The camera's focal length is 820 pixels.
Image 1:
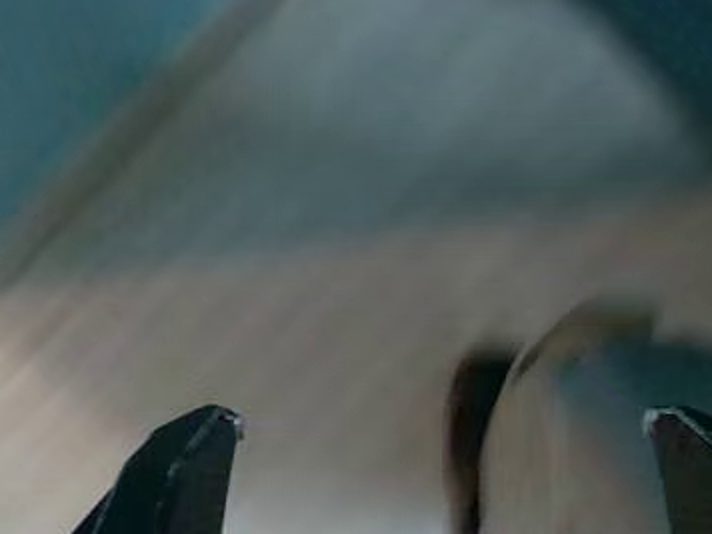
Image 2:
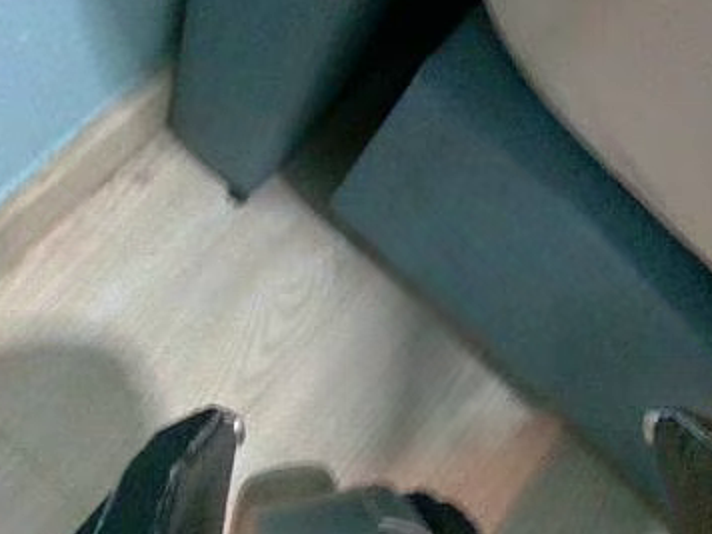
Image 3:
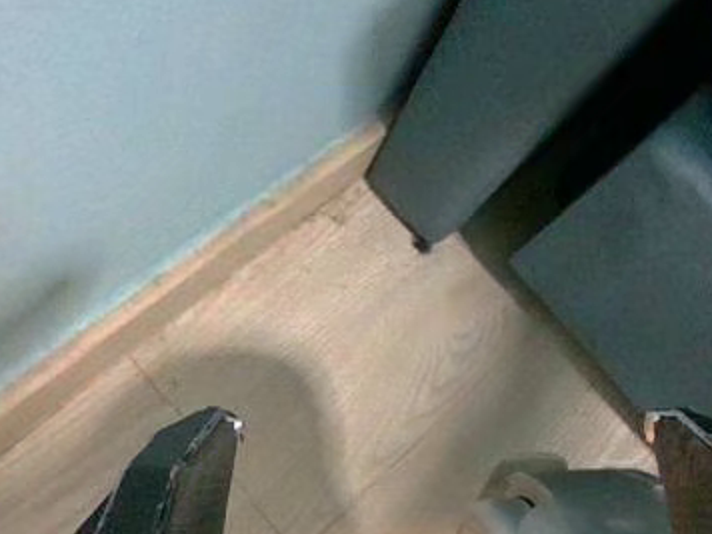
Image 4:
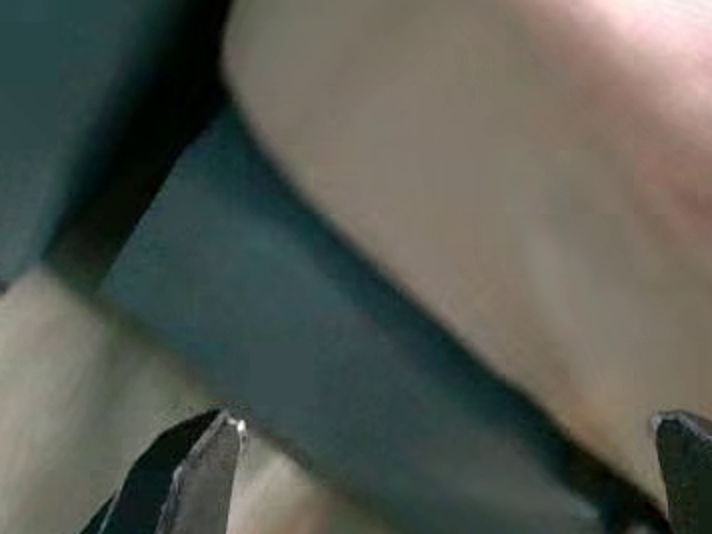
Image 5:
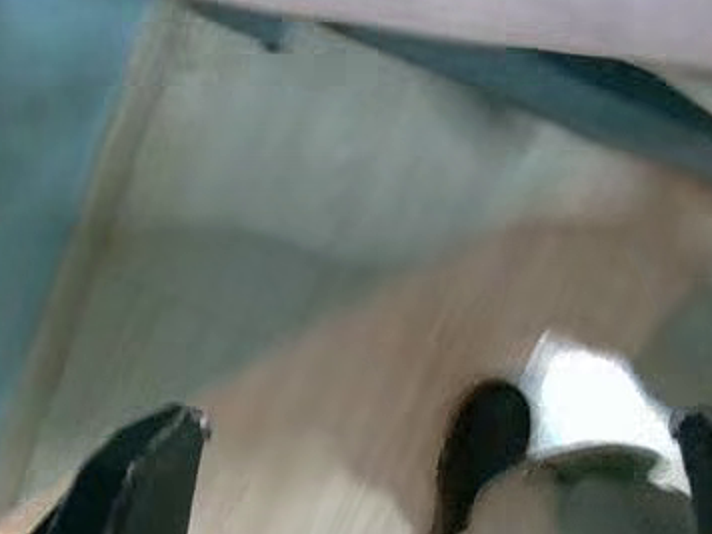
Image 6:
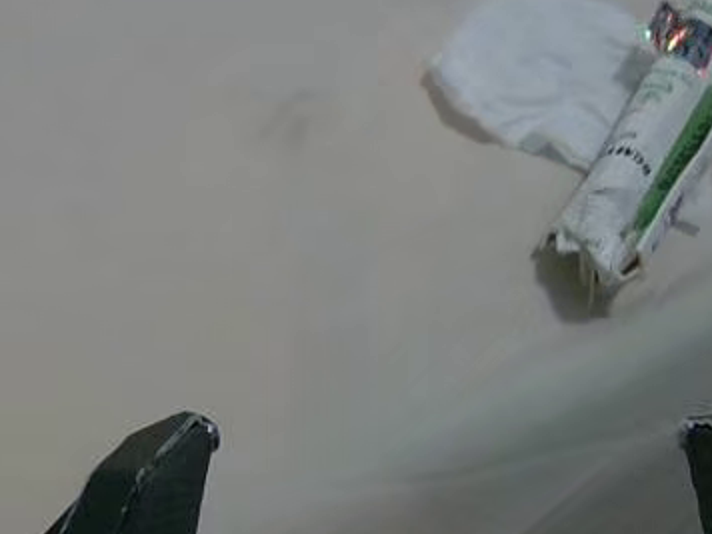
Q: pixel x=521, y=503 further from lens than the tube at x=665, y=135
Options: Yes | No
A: No
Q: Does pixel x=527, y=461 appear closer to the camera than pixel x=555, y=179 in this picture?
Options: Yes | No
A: Yes
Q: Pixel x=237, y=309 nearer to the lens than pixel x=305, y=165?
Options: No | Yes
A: Yes
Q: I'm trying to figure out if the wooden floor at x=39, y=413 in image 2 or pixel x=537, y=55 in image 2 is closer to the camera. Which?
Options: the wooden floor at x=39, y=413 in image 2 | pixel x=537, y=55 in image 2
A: pixel x=537, y=55 in image 2
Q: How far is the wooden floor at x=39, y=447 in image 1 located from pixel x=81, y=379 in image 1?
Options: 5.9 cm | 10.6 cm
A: 5.9 cm
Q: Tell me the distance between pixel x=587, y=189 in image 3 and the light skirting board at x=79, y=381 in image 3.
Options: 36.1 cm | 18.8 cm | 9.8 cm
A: 36.1 cm
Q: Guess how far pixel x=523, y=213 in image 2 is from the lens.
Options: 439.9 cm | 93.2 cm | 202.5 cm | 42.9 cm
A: 42.9 cm
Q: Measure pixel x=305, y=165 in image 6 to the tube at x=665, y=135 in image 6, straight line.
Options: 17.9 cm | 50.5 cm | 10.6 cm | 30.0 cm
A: 10.6 cm
